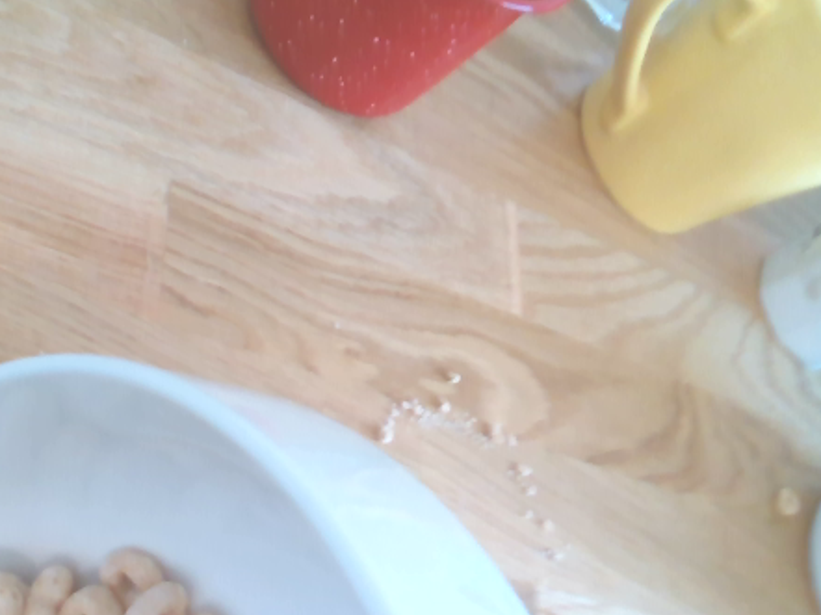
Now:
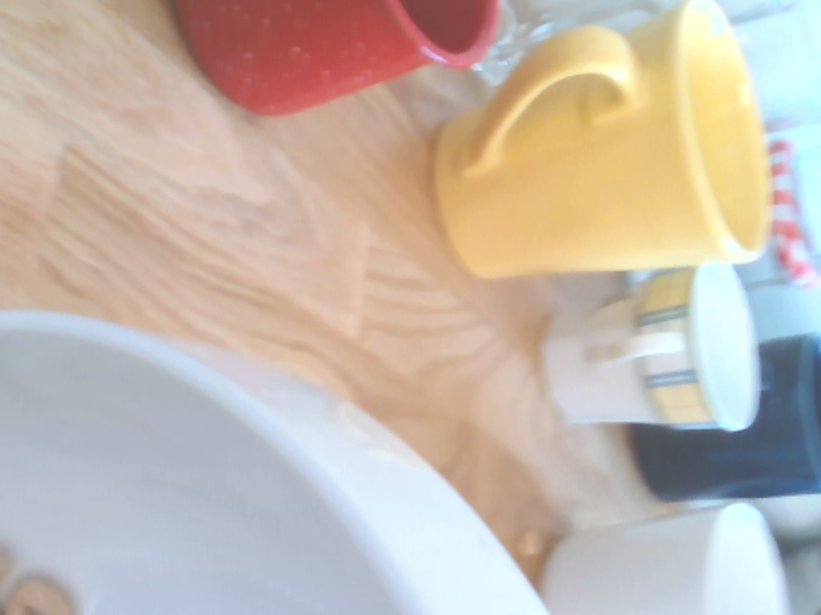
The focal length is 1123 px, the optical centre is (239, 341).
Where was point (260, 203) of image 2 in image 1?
[387, 200]
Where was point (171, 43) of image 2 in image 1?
[264, 70]
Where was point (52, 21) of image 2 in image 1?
[140, 74]
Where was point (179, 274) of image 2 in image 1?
[309, 280]
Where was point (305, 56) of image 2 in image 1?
[387, 44]
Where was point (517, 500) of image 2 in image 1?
[761, 459]
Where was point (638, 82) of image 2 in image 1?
out of view
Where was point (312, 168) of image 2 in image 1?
[439, 157]
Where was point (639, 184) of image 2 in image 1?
[795, 87]
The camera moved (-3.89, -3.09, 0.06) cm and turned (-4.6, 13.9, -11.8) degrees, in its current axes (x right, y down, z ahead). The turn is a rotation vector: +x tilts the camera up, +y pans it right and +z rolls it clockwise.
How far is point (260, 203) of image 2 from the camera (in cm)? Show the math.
Same point in image 1: (387, 200)
Lens distortion: small
With the camera's turn undone = (387, 200) rotated by (4.6, -13.9, 11.8) degrees = (150, 114)
Shift in x = 150 - 260 = -110 px
Pixels from centre = 150 - 239 = -89 px
Depth = (focal length · move right - pixels from centre · move ahead) / shift = (1123 · (-3.89) - (-89) · 0.06) / (-110) = (-4368.47 - (-5.34)) / (-110) = -4363.13 / (-110) = 39.7 cm
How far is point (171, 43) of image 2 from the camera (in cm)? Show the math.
Same point in image 1: (264, 70)
Lens distortion: small
With the camera's turn undone = (264, 70) rotated by (4.6, -13.9, 11.8) degrees = (54, -51)
Shift in x = 54 - 171 = -117 px
Pixels from centre = 54 - 239 = -185 px
Depth = (focal length · move right - pixels from centre · move ahead) / shift = (1123 · (-3.89) - (-185) · 0.06) / (-117) = (-4368.47 - (-11.1)) / (-117) = -4357.37 / (-117) = 37.2 cm
